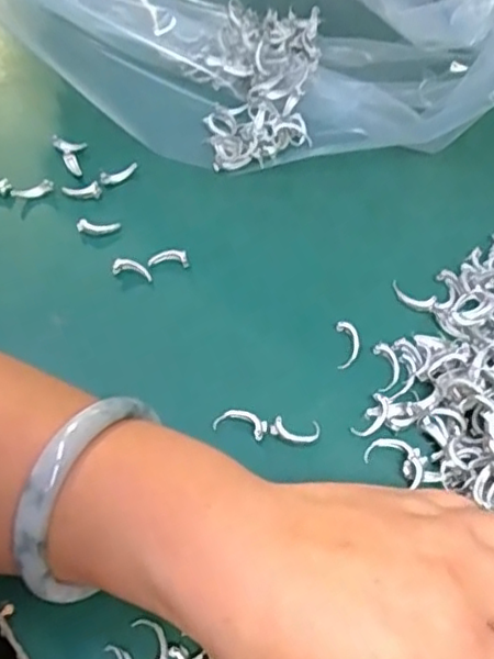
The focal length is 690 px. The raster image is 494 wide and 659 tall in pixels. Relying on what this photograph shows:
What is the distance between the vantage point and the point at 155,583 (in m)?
0.20

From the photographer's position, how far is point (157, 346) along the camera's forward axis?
315mm

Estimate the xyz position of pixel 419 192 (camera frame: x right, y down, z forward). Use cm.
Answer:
(9.6, -7.6, 37.7)

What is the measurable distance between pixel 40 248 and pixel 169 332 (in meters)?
0.08

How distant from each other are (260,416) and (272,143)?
0.17 meters

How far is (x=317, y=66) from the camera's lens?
0.41 meters

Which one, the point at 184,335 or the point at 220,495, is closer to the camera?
the point at 220,495

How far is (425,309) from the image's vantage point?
32.6 cm

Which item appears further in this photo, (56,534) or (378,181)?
(378,181)

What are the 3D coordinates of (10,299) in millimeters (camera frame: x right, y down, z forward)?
(-111, -14, 330)

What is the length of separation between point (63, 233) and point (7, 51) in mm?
143

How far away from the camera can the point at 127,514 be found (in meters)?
0.20

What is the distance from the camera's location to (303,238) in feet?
1.15

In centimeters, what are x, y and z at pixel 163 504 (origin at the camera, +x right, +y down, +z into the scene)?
(-2.4, 5.1, 20.1)

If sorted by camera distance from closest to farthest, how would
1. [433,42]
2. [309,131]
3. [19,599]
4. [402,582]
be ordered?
[402,582] → [19,599] → [433,42] → [309,131]

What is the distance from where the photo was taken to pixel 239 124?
1.297 ft

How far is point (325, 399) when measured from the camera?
11.92 inches

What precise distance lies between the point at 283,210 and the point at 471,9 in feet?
0.43

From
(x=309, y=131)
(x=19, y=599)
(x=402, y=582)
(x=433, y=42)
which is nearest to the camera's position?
(x=402, y=582)

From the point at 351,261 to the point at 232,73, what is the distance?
0.485 feet

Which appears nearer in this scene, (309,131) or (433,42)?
(433,42)

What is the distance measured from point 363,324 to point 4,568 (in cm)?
18.1

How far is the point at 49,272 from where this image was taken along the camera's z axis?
13.31 inches
